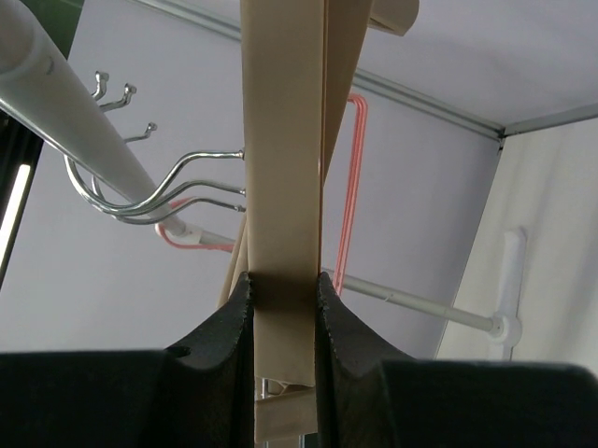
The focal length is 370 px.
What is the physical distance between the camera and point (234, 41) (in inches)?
29.63

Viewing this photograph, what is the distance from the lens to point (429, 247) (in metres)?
0.88

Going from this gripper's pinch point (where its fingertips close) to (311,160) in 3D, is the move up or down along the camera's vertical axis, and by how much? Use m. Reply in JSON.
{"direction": "up", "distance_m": 0.043}

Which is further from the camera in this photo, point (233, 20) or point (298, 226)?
point (233, 20)

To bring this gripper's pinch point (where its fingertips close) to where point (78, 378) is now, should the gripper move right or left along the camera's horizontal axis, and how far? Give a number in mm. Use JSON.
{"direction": "left", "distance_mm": 16}

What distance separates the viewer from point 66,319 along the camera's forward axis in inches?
29.93

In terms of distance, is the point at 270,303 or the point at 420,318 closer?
the point at 270,303

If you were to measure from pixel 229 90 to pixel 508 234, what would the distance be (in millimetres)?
623

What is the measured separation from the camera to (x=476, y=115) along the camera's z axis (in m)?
0.82

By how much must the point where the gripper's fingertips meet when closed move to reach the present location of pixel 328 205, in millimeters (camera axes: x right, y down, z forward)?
(70, -68, 681)

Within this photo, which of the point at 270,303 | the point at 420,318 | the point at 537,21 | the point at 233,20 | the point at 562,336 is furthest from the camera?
the point at 420,318

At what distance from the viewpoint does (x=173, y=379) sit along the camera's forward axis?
4.1 cm

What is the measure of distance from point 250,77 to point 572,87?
0.69 meters

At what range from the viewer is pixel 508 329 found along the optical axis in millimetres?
624

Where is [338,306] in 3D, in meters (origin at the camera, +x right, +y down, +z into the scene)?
(0.011, 0.023, 0.105)

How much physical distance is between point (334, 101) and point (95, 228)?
0.76 metres

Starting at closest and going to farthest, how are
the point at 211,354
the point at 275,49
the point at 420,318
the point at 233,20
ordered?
the point at 211,354, the point at 275,49, the point at 233,20, the point at 420,318

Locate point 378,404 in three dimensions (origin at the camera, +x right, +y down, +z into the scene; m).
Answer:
(0.009, 0.020, 0.040)

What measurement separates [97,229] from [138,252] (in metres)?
0.09

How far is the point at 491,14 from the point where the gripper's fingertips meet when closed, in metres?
0.53

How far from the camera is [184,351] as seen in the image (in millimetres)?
73

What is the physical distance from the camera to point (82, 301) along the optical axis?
76.2 centimetres

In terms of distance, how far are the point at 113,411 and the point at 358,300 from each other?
2.841 feet

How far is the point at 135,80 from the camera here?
73.3 centimetres

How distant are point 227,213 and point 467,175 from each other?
571 mm

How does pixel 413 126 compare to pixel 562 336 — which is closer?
pixel 562 336

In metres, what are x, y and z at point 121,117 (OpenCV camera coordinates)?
(-0.361, -0.223, 0.736)
